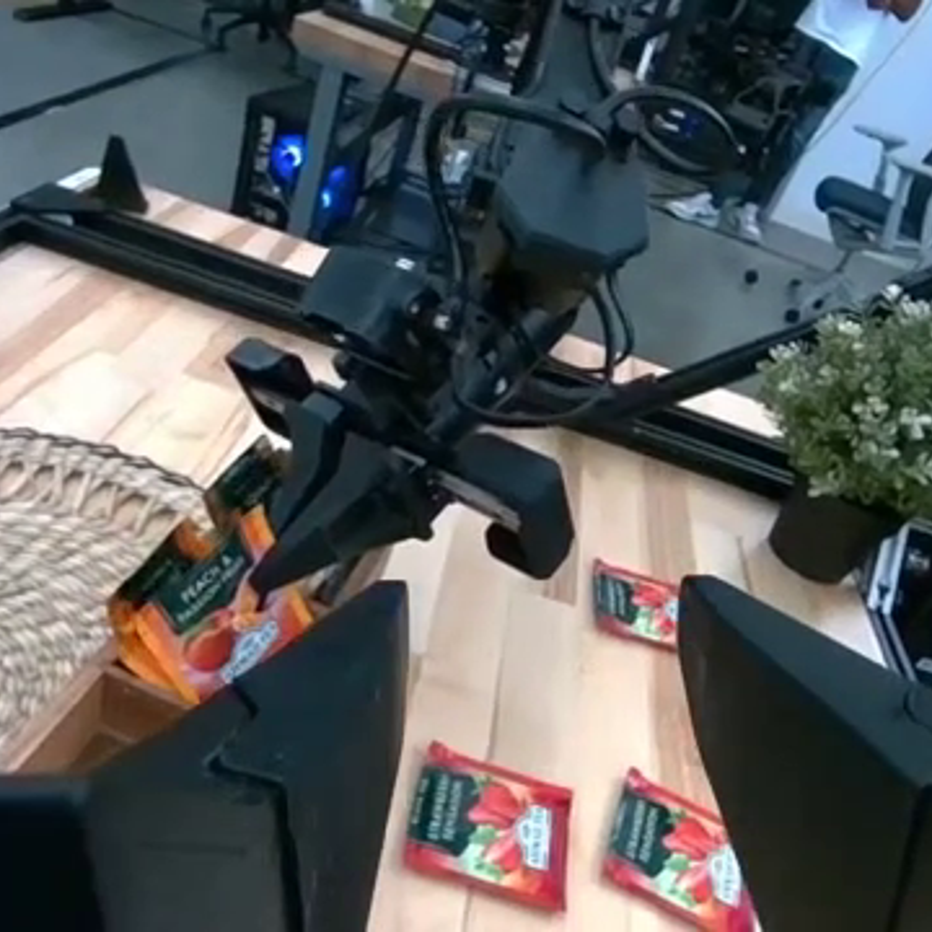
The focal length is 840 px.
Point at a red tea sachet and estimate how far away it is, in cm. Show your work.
Position in the image: (488, 814)
Edge pixels: (412, 801), (565, 849)
Span in pixels = √((565 - 412)² + (849 - 801)²) = 160 px
Actual span ≈ 7.5 cm
Depth = focal length · actual span / span in pixels = 840 · 7.5 / 160 = 39.4 cm
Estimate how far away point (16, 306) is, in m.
0.601
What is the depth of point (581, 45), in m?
0.387
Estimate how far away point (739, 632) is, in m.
0.087
